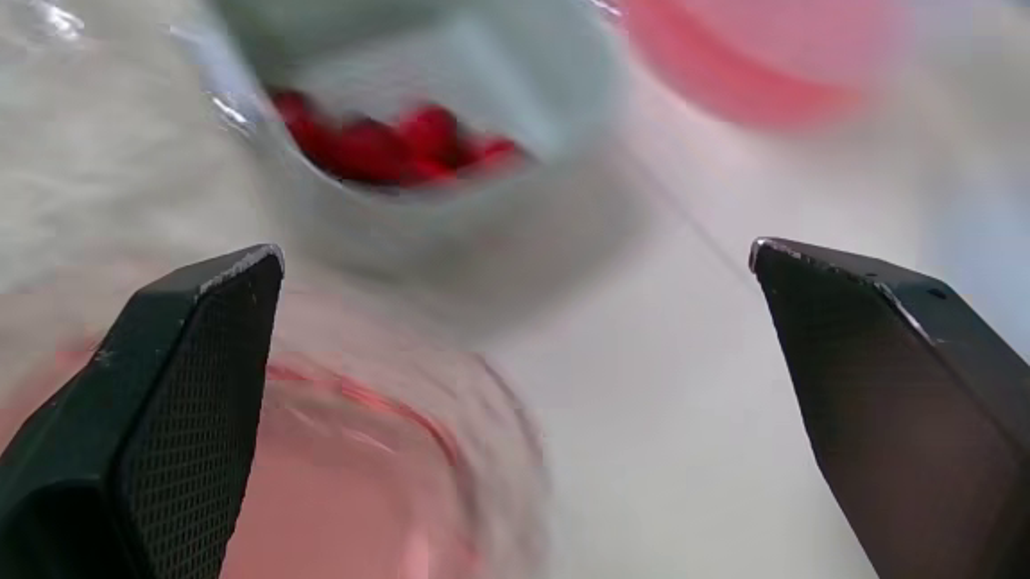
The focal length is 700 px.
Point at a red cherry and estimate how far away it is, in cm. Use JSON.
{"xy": [430, 131], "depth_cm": 29.8}
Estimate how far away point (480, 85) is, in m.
0.331
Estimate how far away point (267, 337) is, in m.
0.097
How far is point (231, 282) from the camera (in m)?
0.082
